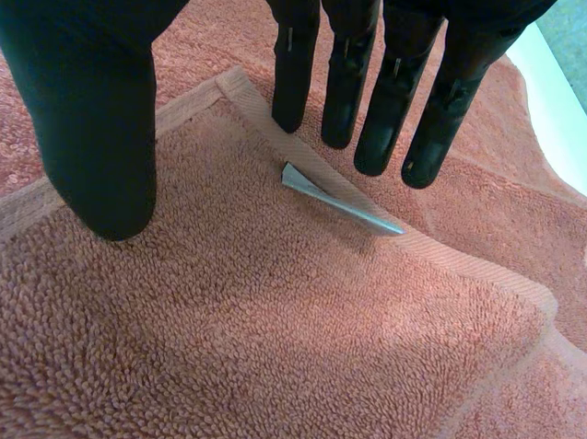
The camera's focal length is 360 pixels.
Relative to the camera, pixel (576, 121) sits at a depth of 0.515 m.
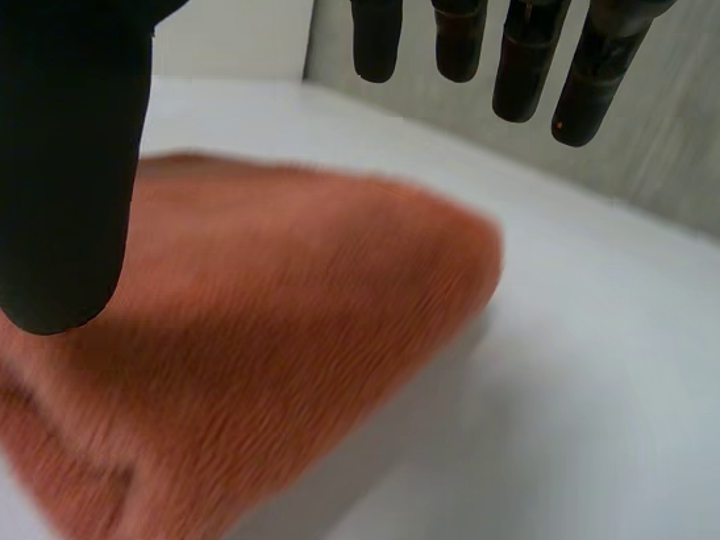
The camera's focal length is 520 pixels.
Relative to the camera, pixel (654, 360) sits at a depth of 0.291 m.
